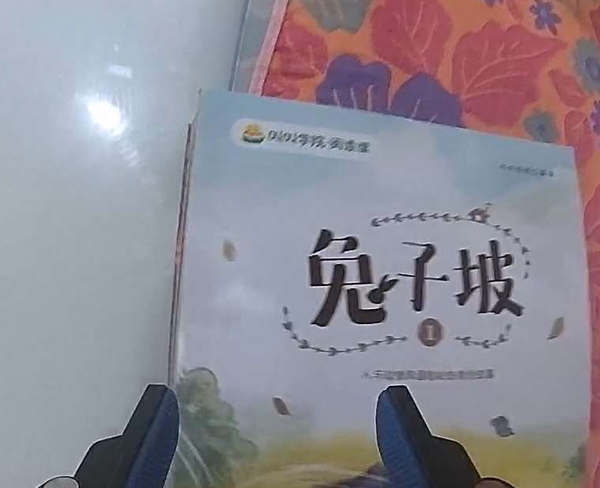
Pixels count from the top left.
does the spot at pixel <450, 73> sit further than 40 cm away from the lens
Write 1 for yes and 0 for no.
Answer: 0
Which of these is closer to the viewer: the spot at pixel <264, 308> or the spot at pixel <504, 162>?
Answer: The spot at pixel <264, 308> is nearer.
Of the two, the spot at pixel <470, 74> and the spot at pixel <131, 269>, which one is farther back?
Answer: The spot at pixel <470, 74> is more distant.
